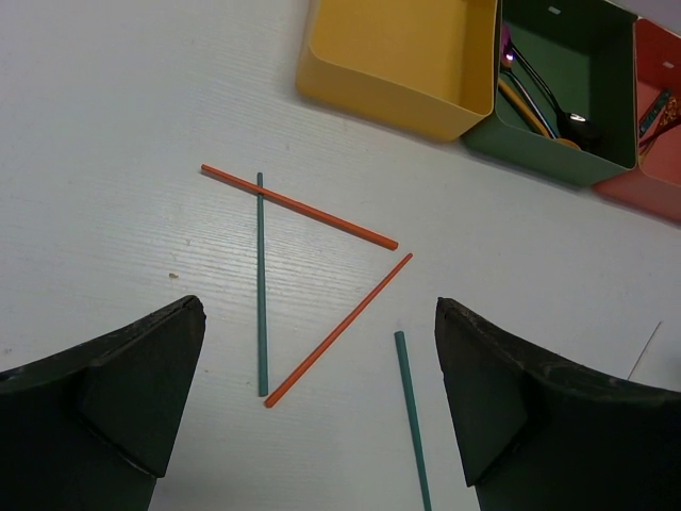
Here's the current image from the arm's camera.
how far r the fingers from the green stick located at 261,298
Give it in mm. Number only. 207
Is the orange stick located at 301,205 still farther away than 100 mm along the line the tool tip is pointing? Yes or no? Yes.
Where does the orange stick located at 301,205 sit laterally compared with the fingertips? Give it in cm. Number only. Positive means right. -2.3
